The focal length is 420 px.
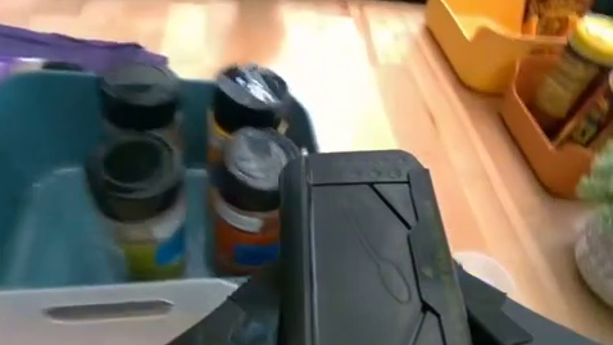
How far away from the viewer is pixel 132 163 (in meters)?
0.197

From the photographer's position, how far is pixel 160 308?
20.6cm

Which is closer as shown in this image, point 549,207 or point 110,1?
point 549,207

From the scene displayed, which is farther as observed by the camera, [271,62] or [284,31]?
[284,31]

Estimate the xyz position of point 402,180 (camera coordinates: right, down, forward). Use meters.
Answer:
(0.020, 0.002, 0.087)

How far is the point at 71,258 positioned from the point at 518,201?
364 millimetres

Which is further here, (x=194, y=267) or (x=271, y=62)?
(x=271, y=62)

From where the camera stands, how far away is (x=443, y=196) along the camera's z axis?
367 mm

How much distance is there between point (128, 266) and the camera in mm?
229

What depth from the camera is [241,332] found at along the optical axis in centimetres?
6.1

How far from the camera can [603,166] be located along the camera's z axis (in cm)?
29.4

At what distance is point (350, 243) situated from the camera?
0.254 feet

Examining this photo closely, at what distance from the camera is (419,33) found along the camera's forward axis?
0.569 m

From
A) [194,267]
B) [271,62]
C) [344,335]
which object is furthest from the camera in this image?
[271,62]

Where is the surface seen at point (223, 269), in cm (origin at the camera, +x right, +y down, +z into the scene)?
(-5.3, 6.3, 26.6)

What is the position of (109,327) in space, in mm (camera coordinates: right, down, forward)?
(-102, 80, 211)

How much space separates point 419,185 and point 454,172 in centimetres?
32.7

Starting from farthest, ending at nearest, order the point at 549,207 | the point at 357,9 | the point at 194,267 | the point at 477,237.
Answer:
the point at 357,9 > the point at 549,207 > the point at 477,237 > the point at 194,267

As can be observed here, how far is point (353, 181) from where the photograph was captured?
88mm

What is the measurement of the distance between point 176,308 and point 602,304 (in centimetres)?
31.5

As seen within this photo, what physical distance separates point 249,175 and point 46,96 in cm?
16.3

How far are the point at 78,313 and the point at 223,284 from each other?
0.243ft

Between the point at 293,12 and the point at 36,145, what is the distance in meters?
0.373
